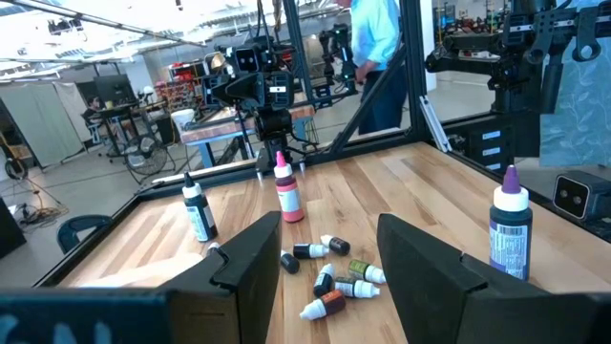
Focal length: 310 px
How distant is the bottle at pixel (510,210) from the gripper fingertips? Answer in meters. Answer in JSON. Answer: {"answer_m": 0.25}
